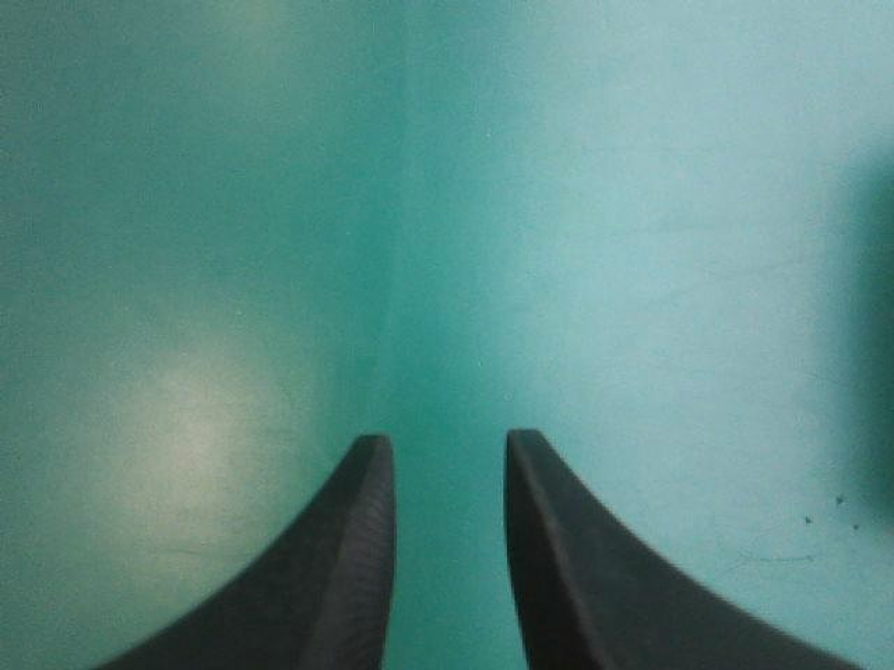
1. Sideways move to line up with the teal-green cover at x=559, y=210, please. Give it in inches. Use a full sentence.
In the left-right direction, the teal-green cover at x=559, y=210 is displaced from the claw by 1.7 inches to the right.
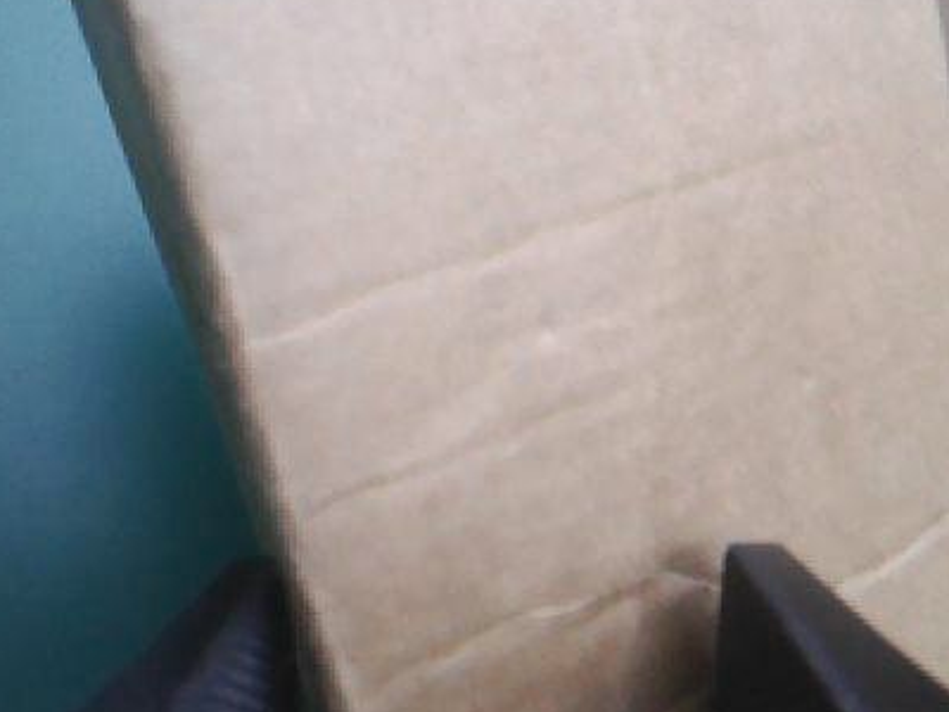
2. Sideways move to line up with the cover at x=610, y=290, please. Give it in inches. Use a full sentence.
In the left-right direction, the cover at x=610, y=290 is displaced from the claw by 0.4 inches to the right.
